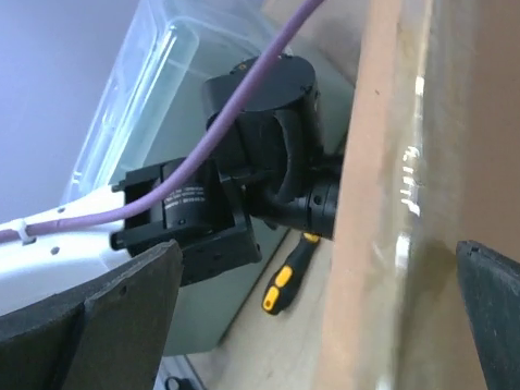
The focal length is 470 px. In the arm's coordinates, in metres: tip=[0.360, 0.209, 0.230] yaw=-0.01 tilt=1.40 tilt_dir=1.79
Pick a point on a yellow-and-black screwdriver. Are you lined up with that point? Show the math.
Yellow-and-black screwdriver: at (286, 281)
Spot straight below the gripper: (350, 242)
Gap right in the picture ≈ -0.312 m
Gap up in the picture ≈ 0.062 m, ignoring height (the point only appears below the landing spot because of the viewpoint)
Picture right, in the arm's axes = (cos(yaw), sin(yaw)) = (cos(-0.01), sin(-0.01)) = (1.000, -0.010)
Picture up, in the arm's axes = (-sin(yaw), cos(yaw)) = (0.010, 1.000)
Move = gap right × picture right + gap up × picture up = -0.312 × (1.000, -0.010) + 0.062 × (0.010, 1.000) = (-0.311, 0.065) m
Goal = tip + move = (0.360, 0.209) + (-0.311, 0.065) = (0.049, 0.274) m
Distance to move = √((-0.311)² + 0.065²) = 0.318 m
Lined up (within 0.02 m)? 0.318 ≥ 0.02, so no
